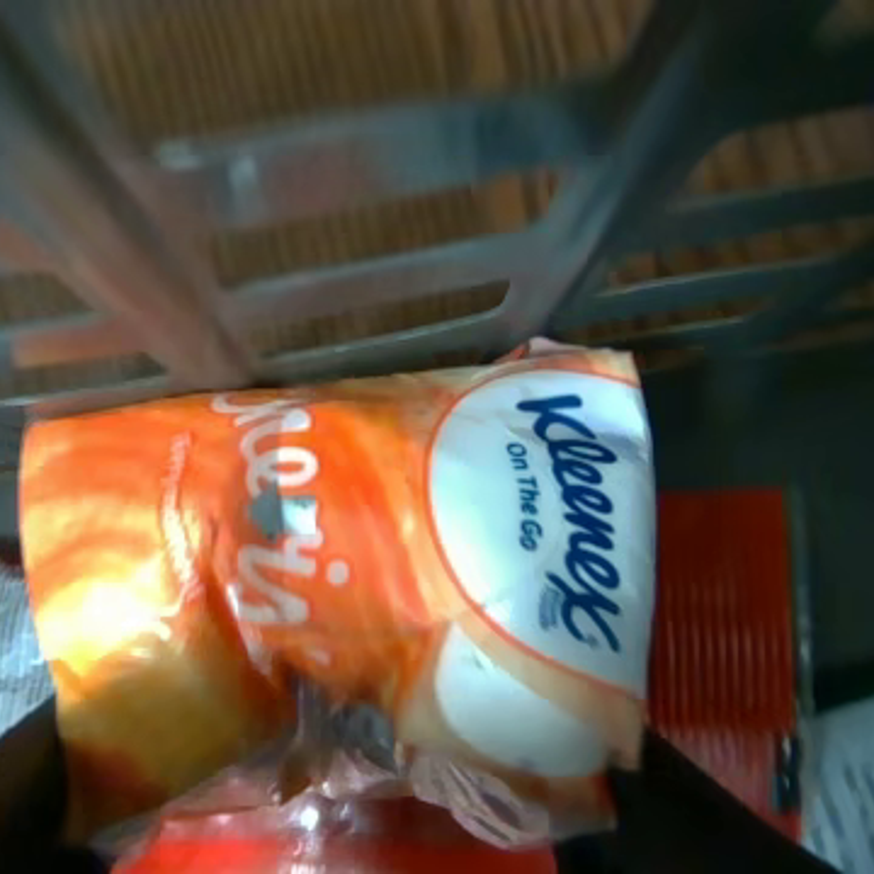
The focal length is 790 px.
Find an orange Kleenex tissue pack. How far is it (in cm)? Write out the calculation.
Position in the image: (341, 562)
Opposite edges: (50, 668), (650, 576)
Apparent span = sqrt((650 - 50)^2 + (668 - 576)^2) = 607 px
Physical span: about 5.9 cm
Depth = focal length * physical span / apparent span = 790 * 5.9 / 607 = 7.7 cm
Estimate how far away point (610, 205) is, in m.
0.060
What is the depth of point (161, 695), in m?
0.076
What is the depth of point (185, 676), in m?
0.076
